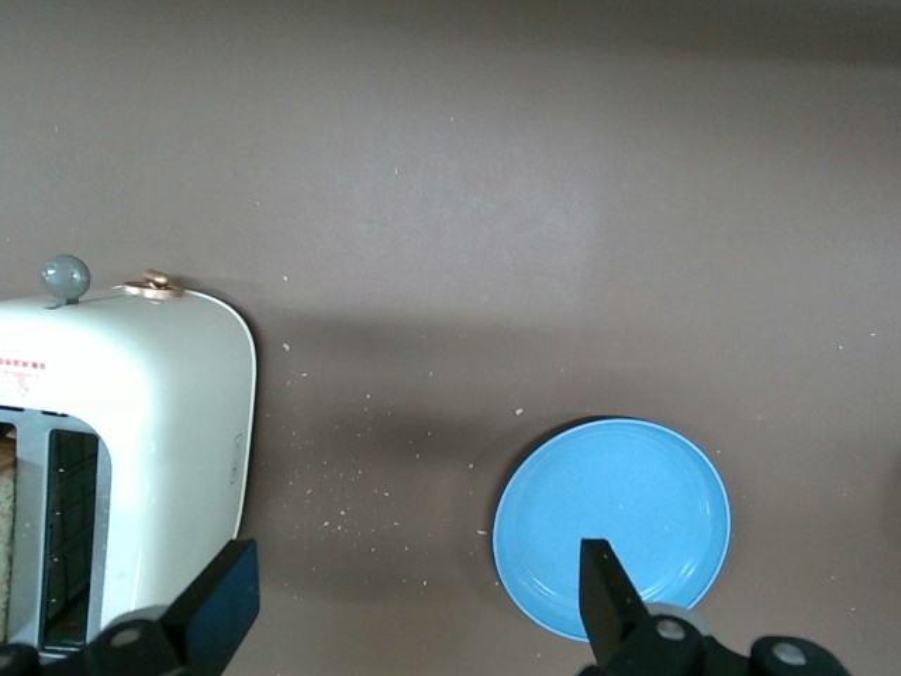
Q: To close the horizontal gap between the toaster at (156,424) and the gripper by moving only the gripper, should it be shifted left or right?
A: left
Q: In a 1x2 grid whose cells are indexed by increasing x, which cell contains the blue plate at (613,523), column 0 or column 1?
A: column 1
